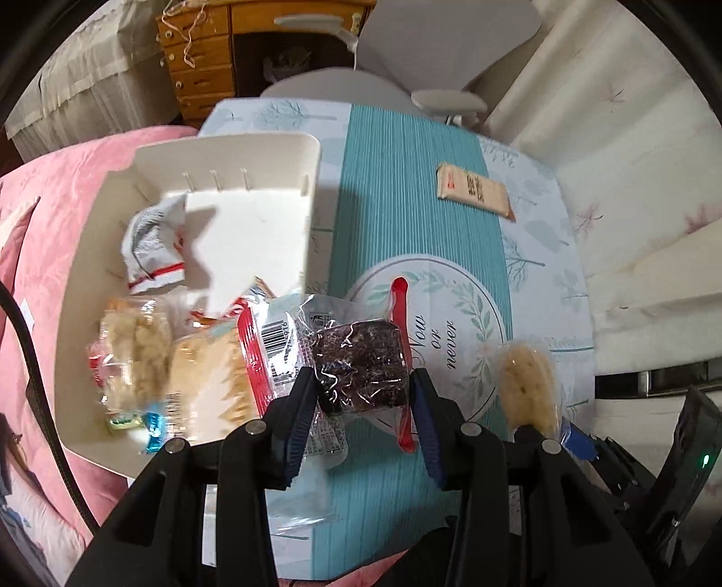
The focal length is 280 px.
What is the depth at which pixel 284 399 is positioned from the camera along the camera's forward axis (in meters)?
0.090

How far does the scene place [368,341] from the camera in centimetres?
11.7

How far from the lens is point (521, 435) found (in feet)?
0.510

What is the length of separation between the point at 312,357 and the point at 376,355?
0.027 metres

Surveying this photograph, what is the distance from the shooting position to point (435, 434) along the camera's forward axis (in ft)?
0.247

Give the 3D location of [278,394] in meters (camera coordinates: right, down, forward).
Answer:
(-0.038, 0.042, 0.124)

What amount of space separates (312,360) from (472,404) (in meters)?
0.230

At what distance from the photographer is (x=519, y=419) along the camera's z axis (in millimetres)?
176

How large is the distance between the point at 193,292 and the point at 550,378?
1.108 ft

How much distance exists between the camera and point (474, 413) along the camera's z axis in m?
0.271

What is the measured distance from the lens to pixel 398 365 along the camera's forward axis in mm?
111

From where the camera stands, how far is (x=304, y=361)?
12.2 cm

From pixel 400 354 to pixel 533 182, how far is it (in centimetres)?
48.2

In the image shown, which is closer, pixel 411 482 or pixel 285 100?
pixel 411 482

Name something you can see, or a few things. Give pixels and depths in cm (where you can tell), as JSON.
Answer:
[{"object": "grey chair", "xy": [333, 85], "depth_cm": 62.0}, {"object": "white box", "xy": [311, 189]}, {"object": "beige wrapped bar", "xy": [475, 189], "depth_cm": 33.8}]

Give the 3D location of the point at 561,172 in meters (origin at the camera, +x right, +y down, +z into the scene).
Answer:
(0.416, -0.275, 0.410)

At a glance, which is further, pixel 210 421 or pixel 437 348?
pixel 437 348

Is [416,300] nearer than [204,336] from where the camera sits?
No
